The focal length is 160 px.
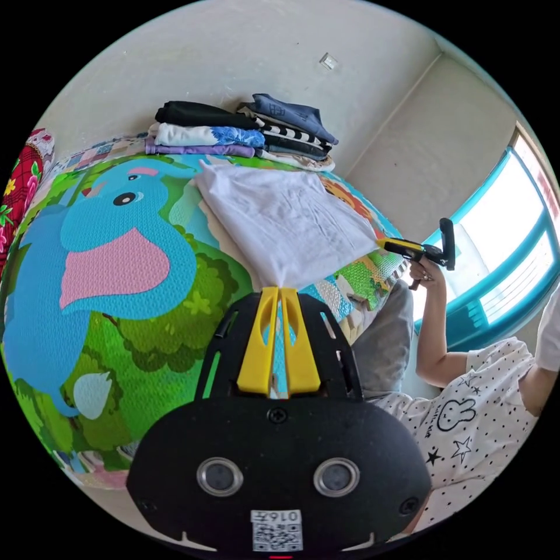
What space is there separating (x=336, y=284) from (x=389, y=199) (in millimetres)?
1759

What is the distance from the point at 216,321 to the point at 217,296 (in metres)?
0.034

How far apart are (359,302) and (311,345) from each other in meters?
0.280

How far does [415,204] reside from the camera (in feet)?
3.987

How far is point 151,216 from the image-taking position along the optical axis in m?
0.218

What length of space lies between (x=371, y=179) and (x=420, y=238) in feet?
2.711

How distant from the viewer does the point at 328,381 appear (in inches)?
2.42

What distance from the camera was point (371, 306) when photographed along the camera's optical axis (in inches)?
12.88

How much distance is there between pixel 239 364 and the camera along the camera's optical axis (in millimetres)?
68

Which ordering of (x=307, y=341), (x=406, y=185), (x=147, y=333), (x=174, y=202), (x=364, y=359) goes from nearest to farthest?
(x=307, y=341), (x=147, y=333), (x=174, y=202), (x=364, y=359), (x=406, y=185)

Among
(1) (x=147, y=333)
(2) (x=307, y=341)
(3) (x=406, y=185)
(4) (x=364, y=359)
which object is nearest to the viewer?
(2) (x=307, y=341)

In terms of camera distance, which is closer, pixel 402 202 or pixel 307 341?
pixel 307 341

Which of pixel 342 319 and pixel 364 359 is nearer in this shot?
pixel 342 319

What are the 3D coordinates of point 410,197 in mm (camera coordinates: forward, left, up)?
(1229, -1299, 893)

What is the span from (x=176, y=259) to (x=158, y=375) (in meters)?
0.152

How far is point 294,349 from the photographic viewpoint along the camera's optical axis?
0.075m

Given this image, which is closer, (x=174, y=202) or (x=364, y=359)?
(x=174, y=202)

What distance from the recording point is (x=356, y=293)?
1.035 ft

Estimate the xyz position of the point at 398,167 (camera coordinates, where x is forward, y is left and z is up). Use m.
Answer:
(1.190, -1.211, 1.235)

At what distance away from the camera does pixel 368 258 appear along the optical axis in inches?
16.41

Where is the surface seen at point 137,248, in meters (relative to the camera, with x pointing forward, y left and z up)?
(0.180, 0.215, 0.054)

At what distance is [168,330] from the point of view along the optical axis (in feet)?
0.504

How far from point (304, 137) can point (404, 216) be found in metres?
1.411
